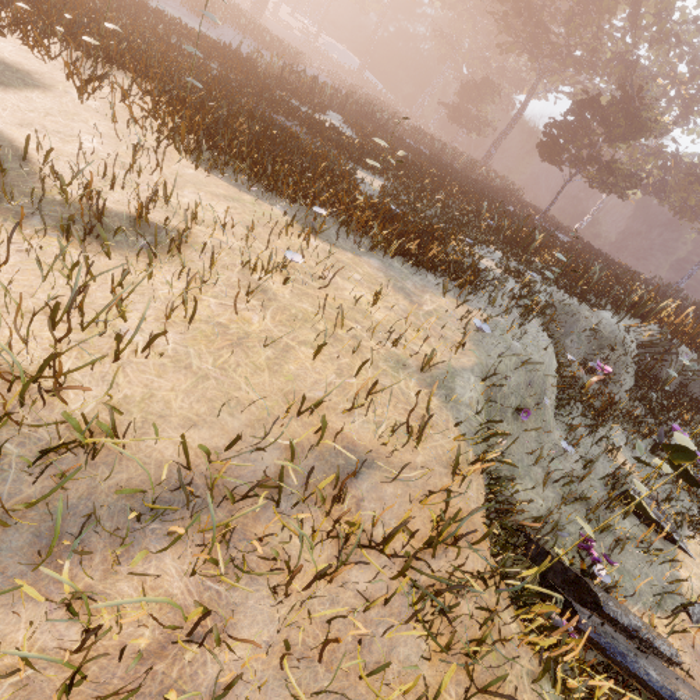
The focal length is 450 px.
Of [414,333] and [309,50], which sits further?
[309,50]

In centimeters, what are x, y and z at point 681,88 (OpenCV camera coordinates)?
(3108, -2447, 4053)

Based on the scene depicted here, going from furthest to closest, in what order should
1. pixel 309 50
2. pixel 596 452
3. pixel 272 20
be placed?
1. pixel 272 20
2. pixel 309 50
3. pixel 596 452

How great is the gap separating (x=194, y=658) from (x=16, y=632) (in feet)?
2.61

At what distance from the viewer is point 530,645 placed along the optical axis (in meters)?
2.88

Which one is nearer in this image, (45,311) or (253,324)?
(45,311)

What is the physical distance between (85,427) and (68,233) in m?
2.25

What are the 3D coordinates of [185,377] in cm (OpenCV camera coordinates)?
(-115, 20, 320)

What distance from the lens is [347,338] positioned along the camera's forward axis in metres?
4.44

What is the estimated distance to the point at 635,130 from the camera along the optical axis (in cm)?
2518

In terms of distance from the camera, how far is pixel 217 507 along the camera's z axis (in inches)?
102

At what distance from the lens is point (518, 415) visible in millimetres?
6089

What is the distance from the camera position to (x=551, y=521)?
4890 millimetres

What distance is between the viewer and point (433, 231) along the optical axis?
831 centimetres

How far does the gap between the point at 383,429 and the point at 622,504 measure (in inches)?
189

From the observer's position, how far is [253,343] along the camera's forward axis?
380 cm

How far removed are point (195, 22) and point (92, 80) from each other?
2531cm

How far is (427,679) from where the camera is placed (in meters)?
2.58

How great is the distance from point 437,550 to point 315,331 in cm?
221

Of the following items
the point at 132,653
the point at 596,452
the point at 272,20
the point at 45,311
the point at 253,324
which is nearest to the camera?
the point at 132,653

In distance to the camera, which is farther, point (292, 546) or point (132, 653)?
point (292, 546)

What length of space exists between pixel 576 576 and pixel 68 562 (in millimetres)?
3756

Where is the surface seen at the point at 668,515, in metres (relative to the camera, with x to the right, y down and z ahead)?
(4.95, 2.58, 6.68)
